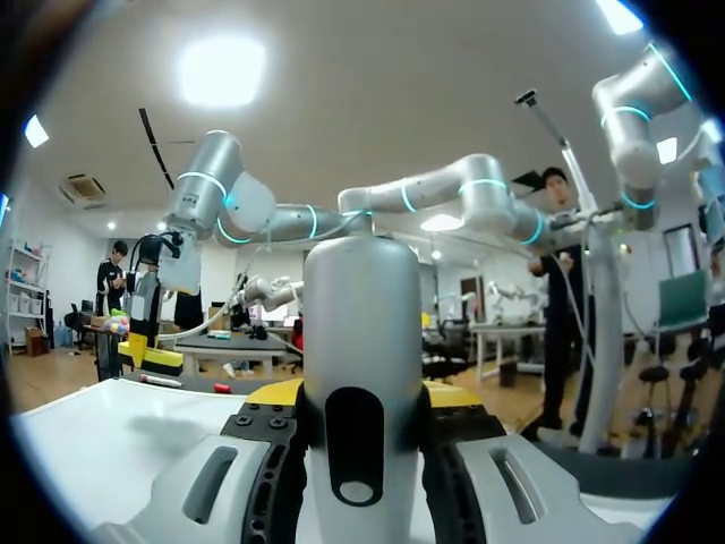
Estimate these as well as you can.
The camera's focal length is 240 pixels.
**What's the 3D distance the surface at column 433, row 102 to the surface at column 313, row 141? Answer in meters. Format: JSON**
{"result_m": 1.24}

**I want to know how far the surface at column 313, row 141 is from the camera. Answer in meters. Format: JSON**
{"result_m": 2.12}

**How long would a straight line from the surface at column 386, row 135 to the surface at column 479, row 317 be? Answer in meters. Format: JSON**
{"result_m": 4.29}

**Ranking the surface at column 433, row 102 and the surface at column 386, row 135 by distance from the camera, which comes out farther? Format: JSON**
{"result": "surface at column 386, row 135"}

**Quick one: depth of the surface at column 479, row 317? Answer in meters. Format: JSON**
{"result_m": 4.89}

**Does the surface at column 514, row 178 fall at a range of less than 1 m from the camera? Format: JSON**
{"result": false}

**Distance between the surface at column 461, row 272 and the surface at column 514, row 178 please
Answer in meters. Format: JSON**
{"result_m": 2.97}

